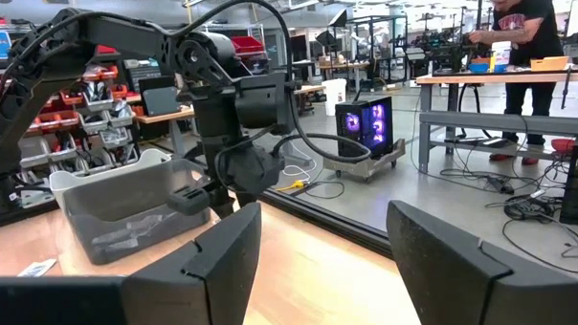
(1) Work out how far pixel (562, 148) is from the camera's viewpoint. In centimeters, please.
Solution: 200.4 centimeters
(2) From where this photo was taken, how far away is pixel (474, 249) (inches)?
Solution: 2.7 inches
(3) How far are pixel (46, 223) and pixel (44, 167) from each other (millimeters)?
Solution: 2154 millimeters
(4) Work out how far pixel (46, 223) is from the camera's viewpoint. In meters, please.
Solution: 0.591 meters
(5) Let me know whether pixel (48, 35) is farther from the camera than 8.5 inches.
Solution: yes
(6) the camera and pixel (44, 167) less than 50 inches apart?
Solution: no
